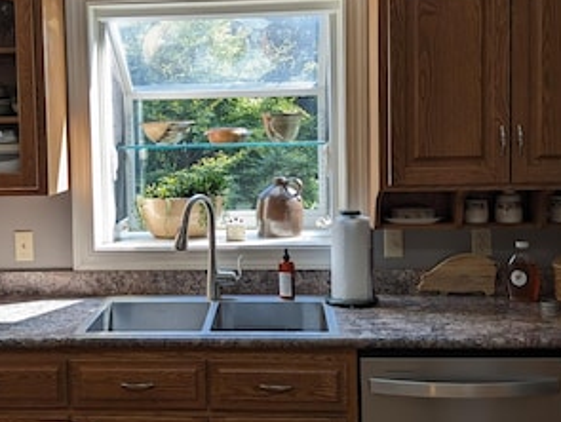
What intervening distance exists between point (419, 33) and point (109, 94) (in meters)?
1.18

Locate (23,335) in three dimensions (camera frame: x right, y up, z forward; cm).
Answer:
(-79, -39, 255)

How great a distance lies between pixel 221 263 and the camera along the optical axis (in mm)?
3135

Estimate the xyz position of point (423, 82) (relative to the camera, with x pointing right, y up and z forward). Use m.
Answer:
(0.46, 0.42, 2.75)

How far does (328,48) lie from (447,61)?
0.58m

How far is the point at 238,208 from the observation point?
331 cm

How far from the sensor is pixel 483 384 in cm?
250

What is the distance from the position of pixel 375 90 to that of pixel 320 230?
2.04 feet

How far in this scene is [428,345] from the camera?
8.33ft

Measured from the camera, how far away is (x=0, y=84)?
110 inches

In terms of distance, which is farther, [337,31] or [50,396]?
[337,31]

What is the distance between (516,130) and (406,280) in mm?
699

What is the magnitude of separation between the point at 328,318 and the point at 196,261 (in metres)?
0.62

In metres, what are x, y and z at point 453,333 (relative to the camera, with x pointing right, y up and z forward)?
(0.51, -0.36, 2.59)

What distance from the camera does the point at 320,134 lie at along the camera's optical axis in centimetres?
325

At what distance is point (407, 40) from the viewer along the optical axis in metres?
2.74

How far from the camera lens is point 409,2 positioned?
2.73 meters

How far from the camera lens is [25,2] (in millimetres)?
2720

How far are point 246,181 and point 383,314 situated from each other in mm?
805

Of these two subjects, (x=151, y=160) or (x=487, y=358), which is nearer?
(x=487, y=358)
